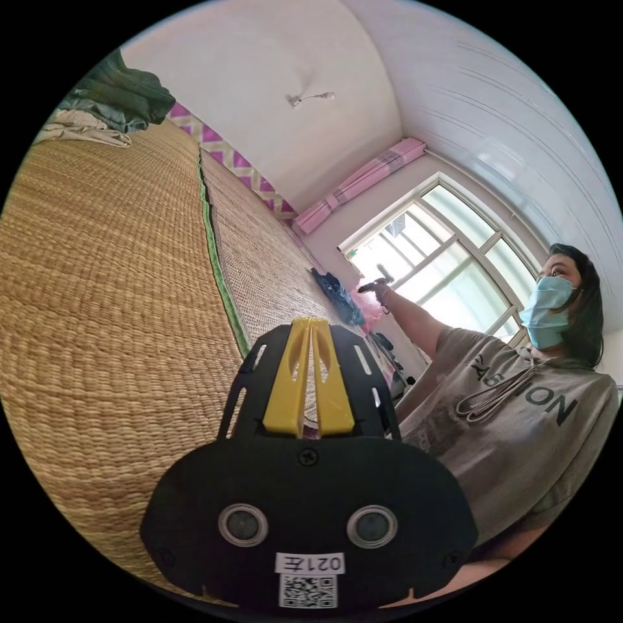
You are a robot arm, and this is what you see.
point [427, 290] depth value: 202 cm
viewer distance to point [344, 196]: 231 cm
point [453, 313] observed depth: 187 cm
